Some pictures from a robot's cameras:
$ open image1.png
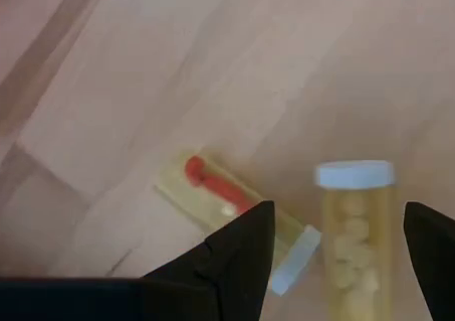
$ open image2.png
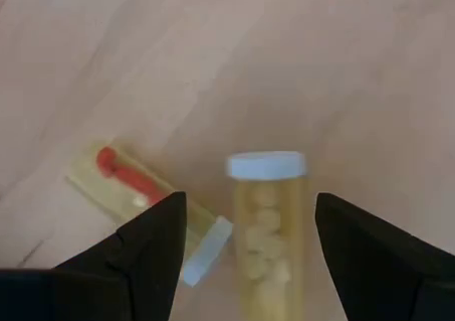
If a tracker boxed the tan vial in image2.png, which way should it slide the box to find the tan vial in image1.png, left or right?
Right.

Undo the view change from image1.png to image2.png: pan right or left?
Left.

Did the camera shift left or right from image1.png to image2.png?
Right.

